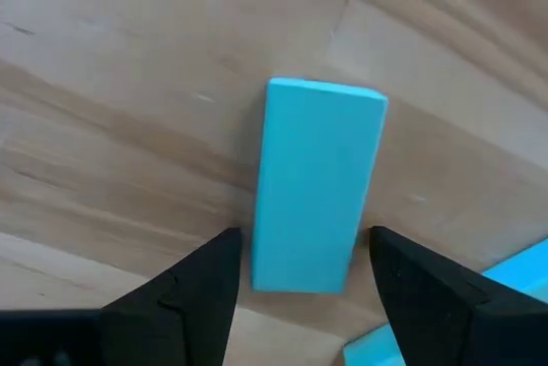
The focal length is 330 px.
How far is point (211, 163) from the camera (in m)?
0.10
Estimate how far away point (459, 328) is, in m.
0.06
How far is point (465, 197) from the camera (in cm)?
10.9
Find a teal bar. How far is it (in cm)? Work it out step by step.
Position in the image: (318, 187)
Opposite edges: (258, 183), (366, 193)
Size in the image = √((366 - 258)² + (193 - 183)²) = 108 px
Physical size ≈ 3.0 cm
Distance = focal length · physical size / size in the image = 330 · 3.0 / 108 = 9.2 cm
